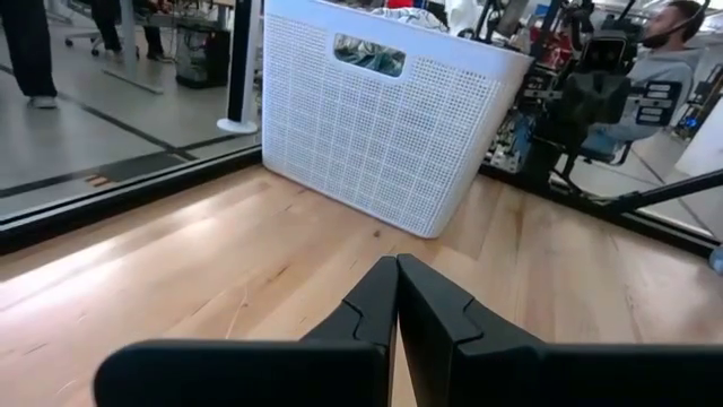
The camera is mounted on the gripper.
- Let me know the depth of the seated person at (667, 68). Answer in cm. Answer in JSON.
- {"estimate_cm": 45.3}
- Compute the depth of the point at (403, 269) in camera coordinates. Answer in cm. Answer in JSON.
- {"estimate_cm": 9.1}
- Range to the point at (133, 379) (cm)? Answer in JSON.
- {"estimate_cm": 3.5}
- Please tell me the depth of the point at (34, 336) as seen from the camera. Answer in cm. Answer in JSON.
- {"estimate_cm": 23.6}
- Let me check the distance from the point at (382, 181) to the seated person at (667, 68). Answer in cm. Answer in JSON.
- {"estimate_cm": 38.5}
- I'd like the distance from the camera to the point at (293, 114). Answer in cm. Answer in JSON.
- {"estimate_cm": 45.9}
- How far would I have to move to get from the point at (133, 379) to the point at (403, 269) in a straight line (cm)? Answer in JSON.
- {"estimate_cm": 6.5}
- Work out how far the point at (399, 355) is from the camera's viewpoint. Answer in cm. Answer in JSON.
- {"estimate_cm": 28.5}
